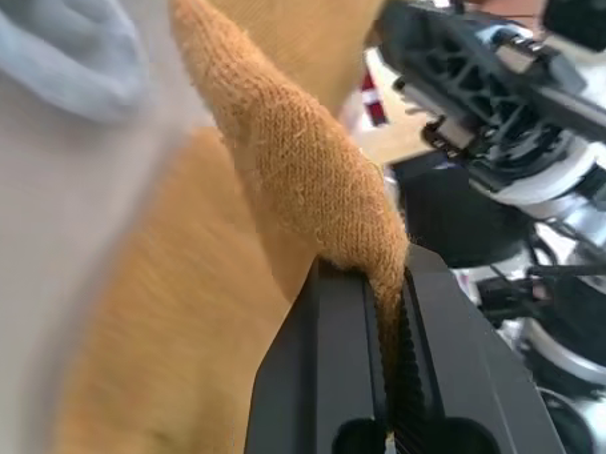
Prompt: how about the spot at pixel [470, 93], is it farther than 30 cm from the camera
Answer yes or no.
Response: No

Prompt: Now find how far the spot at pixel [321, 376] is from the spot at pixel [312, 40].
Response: 12.3 cm

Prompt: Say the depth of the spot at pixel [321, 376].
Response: 6.1 cm

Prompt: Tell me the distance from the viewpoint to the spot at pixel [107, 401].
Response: 13.8 cm

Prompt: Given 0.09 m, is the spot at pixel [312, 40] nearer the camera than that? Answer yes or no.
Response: No

